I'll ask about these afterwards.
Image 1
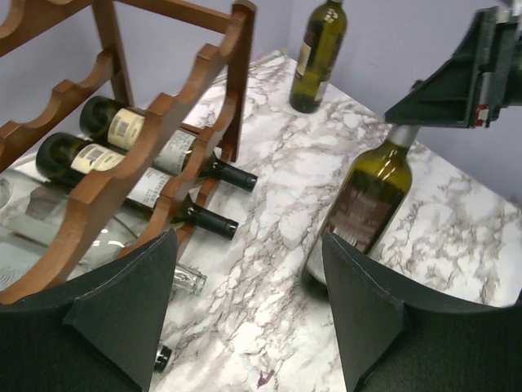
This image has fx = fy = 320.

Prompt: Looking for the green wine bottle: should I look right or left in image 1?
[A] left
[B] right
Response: A

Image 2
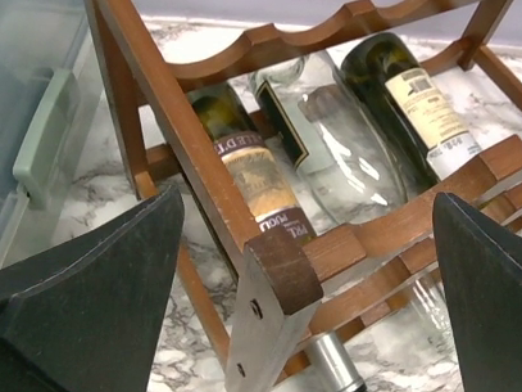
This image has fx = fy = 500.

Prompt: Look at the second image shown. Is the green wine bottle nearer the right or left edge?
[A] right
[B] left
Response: A

